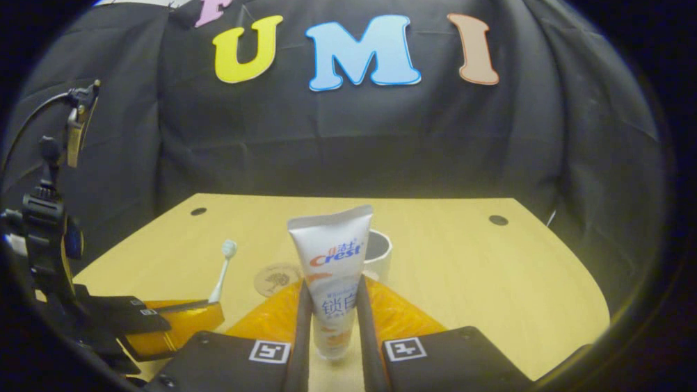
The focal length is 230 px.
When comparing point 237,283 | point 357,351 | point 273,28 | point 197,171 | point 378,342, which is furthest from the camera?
point 197,171

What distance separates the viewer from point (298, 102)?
666mm

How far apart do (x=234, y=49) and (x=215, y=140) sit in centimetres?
43.7

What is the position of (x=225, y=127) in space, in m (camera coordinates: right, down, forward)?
(-0.467, -0.299, 0.732)

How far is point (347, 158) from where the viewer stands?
0.707 metres

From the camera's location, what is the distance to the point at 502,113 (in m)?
0.551

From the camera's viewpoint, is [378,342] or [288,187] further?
[288,187]

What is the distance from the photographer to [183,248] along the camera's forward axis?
1.267 ft

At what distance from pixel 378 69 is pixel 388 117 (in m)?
0.182

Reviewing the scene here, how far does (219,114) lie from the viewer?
0.716 metres

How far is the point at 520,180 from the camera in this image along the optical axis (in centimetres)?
61.5

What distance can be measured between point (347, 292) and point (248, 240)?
0.381 metres

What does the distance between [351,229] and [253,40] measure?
907 mm

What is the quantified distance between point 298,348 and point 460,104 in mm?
734

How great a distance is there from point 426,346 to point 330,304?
71 mm

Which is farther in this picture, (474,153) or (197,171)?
(197,171)

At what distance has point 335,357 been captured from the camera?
15.8cm

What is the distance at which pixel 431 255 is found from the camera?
0.383 meters

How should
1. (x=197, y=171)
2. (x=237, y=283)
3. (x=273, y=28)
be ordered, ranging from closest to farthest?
1. (x=237, y=283)
2. (x=273, y=28)
3. (x=197, y=171)

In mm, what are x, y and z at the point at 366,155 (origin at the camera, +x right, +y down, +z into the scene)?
(57, -147, 692)

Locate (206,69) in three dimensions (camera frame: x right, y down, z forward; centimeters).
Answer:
(-58.0, -60.0, 65.0)

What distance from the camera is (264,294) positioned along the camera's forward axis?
11.39 inches

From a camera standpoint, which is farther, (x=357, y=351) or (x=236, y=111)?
(x=236, y=111)
